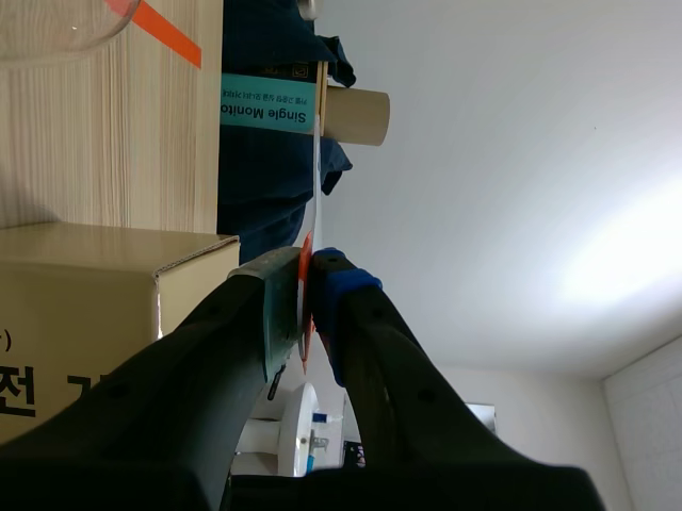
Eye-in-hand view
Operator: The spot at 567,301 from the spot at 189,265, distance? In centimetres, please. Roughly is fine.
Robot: Straight line: 187 centimetres.
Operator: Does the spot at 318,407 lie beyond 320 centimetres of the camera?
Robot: no
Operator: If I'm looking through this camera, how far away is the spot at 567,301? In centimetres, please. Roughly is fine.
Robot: It's about 174 centimetres away.
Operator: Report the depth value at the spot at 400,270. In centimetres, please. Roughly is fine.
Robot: About 171 centimetres from the camera.
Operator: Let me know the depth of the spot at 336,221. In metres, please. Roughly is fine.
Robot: Roughly 1.49 metres.
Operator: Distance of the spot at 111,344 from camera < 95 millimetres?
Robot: no
